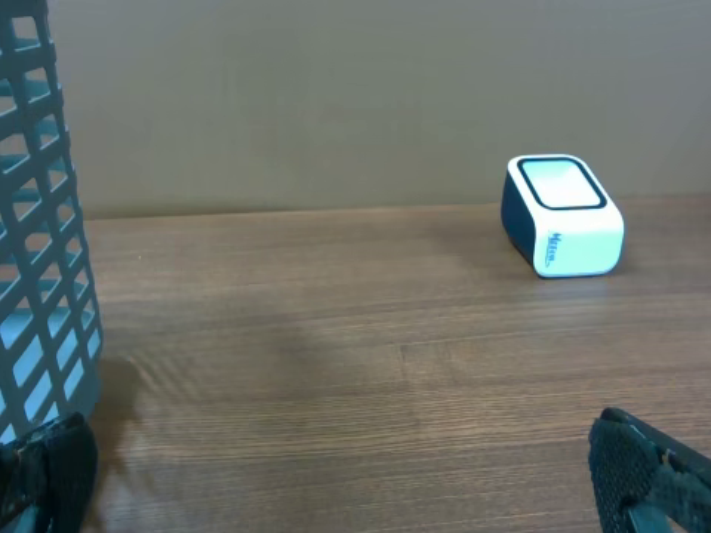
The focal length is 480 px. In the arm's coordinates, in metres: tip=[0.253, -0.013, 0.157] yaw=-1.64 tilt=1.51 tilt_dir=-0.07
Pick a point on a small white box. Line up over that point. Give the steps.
Small white box: at (562, 221)
Spot straight below the gripper: below the picture
Offset right in the picture ≈ 0.200 m
Offset up in the picture ≈ 0.348 m
Picture right, in the arm's axes = (cos(yaw), sin(yaw)) = (cos(-1.64), sin(-1.64)) = (-0.069, -0.998)
Picture up, in the arm's axes = (-sin(yaw), cos(yaw)) = (0.998, -0.069)
Move = offset right × picture right + offset up × picture up = 0.200 × (-0.069, -0.998) + 0.348 × (0.998, -0.069) = (0.334, -0.224) m
Target = tip + move = (0.253, -0.013) + (0.334, -0.224) = (0.587, -0.237) m
Distance to move = √(0.334² + (-0.224)²) = 0.402 m
Lined up already (within 0.02 m)? 0.402 ≥ 0.02, so no
